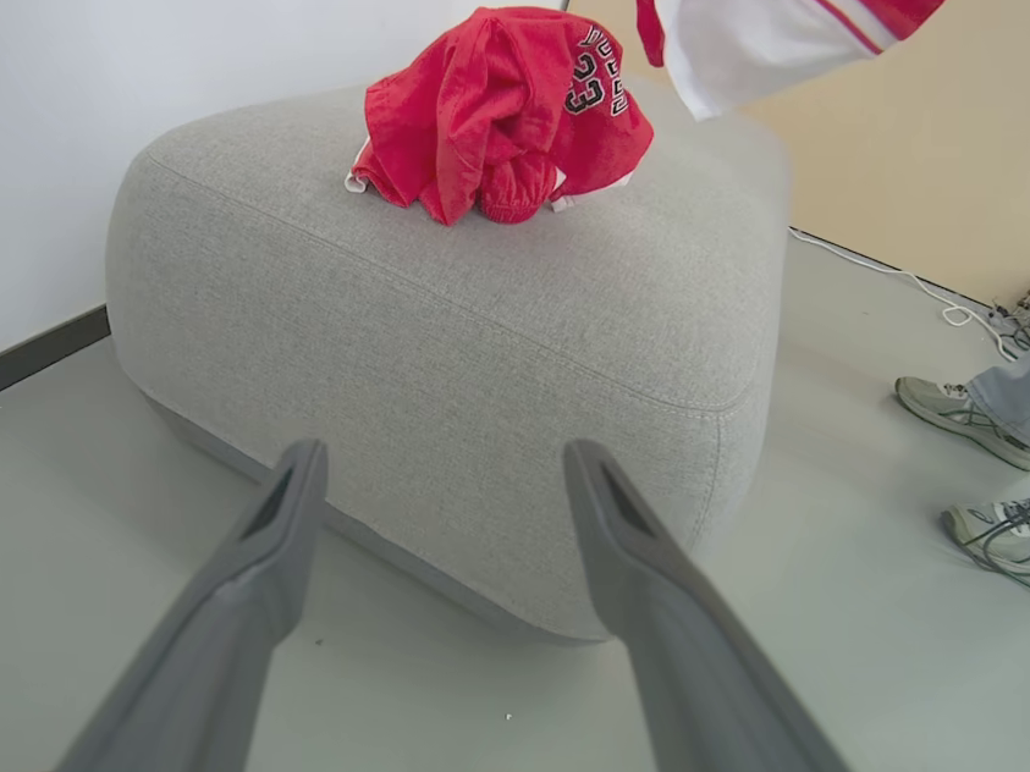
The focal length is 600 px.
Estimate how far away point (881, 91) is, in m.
1.533
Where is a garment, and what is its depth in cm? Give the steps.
Location: (510, 128)
Edge pixels: (351, 171), (619, 70)
Apparent span = sqrt((619 - 351)**2 + (171 - 70)**2) = 286 px
Actual span ~ 19.0 cm
Distance = focal length * actual span / apparent span = 600 * 19.0 / 286 = 39.9 cm
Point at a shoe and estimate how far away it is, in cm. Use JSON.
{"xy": [938, 403], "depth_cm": 108.6}
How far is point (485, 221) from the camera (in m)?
0.432
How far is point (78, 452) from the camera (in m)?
0.625
